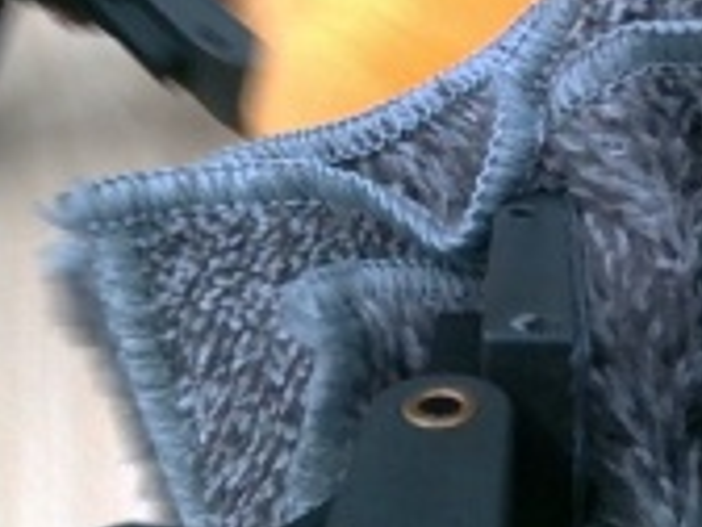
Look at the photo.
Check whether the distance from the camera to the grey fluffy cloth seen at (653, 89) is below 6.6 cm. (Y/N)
N.
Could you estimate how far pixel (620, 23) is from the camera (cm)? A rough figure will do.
9 cm.
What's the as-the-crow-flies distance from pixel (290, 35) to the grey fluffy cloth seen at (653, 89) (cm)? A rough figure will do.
8 cm.
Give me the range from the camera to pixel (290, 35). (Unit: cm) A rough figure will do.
16 cm.
